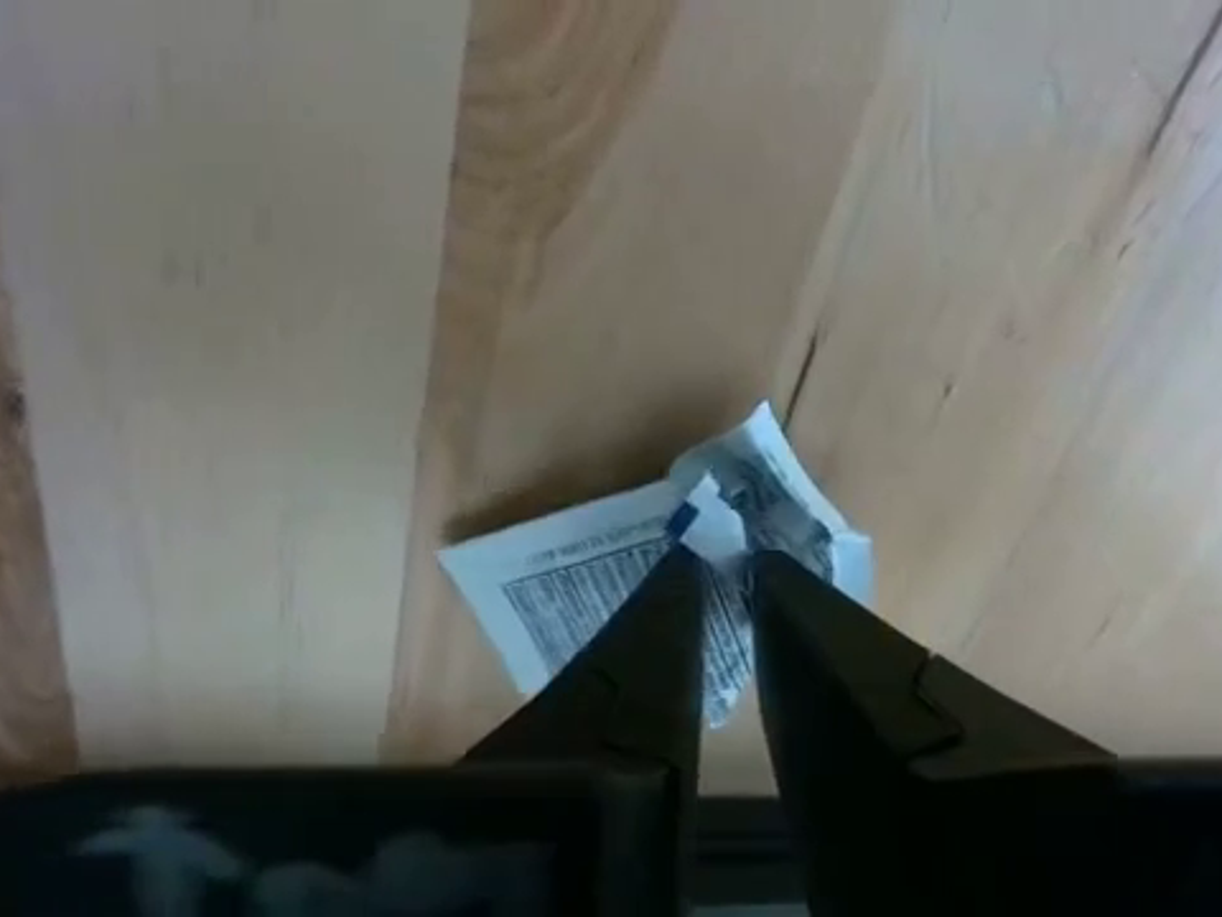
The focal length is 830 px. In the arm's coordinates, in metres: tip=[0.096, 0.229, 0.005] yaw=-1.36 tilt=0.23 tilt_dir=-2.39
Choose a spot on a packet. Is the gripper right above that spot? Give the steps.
Packet: pixel (543, 584)
Going straight down, the gripper lands at: (728, 528)
Offset right in the picture ≈ -0.028 m
Offset up in the picture ≈ -0.005 m
Picture right, in the arm's axes = (cos(yaw), sin(yaw)) = (cos(-1.36), sin(-1.36)) = (0.209, -0.978)
Picture up, in the arm's axes = (-sin(yaw), cos(yaw)) = (0.978, 0.209)
Move = offset right * picture right + offset up * picture up = -0.028 * (0.209, -0.978) + (-0.005) * (0.978, 0.209) = (-0.011, 0.026) m
Target = tip + move = (0.096, 0.229) + (-0.011, 0.026) = (0.085, 0.255) m
Length of the move = sqrt((-0.011)^2 + 0.026^2) = 0.028 m
Lined up (within 0.02 m)? 0.028 >= 0.02, so no
